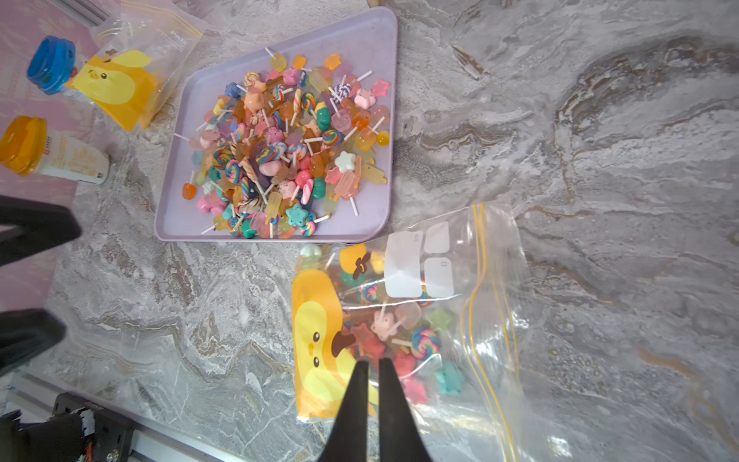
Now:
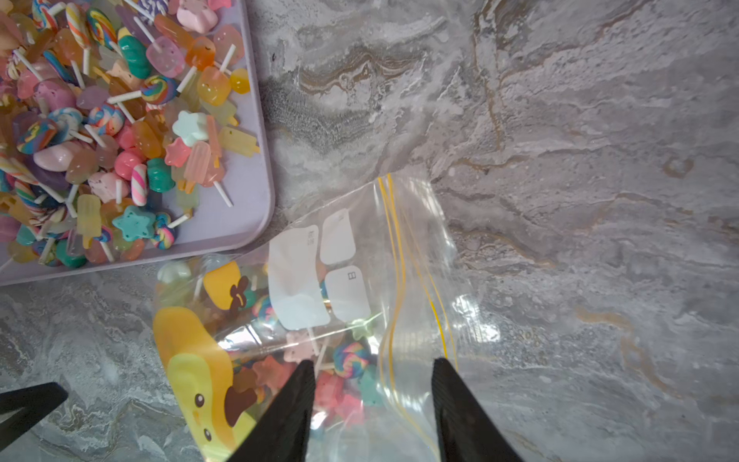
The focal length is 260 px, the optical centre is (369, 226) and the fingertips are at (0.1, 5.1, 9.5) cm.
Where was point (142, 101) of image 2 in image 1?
[321, 143]
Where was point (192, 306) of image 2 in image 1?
[326, 270]
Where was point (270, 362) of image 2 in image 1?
[363, 328]
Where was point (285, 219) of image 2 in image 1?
[392, 230]
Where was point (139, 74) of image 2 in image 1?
[323, 128]
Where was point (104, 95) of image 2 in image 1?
[299, 137]
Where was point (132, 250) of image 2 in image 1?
[287, 233]
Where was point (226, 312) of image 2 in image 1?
[350, 276]
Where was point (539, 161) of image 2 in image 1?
[604, 217]
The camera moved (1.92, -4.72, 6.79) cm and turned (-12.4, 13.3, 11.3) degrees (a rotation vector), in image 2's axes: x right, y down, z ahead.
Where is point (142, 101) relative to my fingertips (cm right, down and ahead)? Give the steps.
Same point in image 1: (321, 143)
Lens distortion: small
With the camera's turn undone = (321, 143) rotated by (12.4, -13.3, -11.3) degrees = (221, 85)
Disparity in x = 221 - 142 = 79 px
Pixels from centre = 221 - 369 = -148 px
Depth = (focal length · move right - pixels from centre · move ahead) / disparity = (260 · 1.92 - (-148) · 6.79) / 79 = (499.2 - (-1004.92)) / 79 = 1504.12 / 79 = 19.0 cm
Right of the camera ≈ -16.7 cm
Down from the camera ≈ -8.6 cm
From the fingertips = (right, down, depth) - fingertips = (-16.7, -8.6, 19.0) - (0.1, 5.1, 9.5) = (-16.8, -13.7, 9.5) cm
Between the fingers? no
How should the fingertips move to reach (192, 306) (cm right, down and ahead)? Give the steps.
Same point in image 1: (326, 270)
Lens distortion: small
With the camera's turn undone = (326, 270) rotated by (12.4, -13.3, -11.3) degrees = (266, 229)
Disparity in y = 229 - 306 = -77 px
Pixels from centre = 229 - 226 = 3 px
Depth = (focal length · move down - pixels from centre · move ahead) / disparity = (260 · (-4.72) - 3 · 6.79) / (-77) = (-1227.2 - 20.37) / (-77) = -1247.57 / (-77) = 16.2 cm
Right of the camera ≈ -11.1 cm
Down from the camera ≈ 4.7 cm
From the fingertips = (right, down, depth) - fingertips = (-11.1, 4.7, 16.2) - (0.1, 5.1, 9.5) = (-11.2, -0.4, 6.7) cm
Between the fingers? no
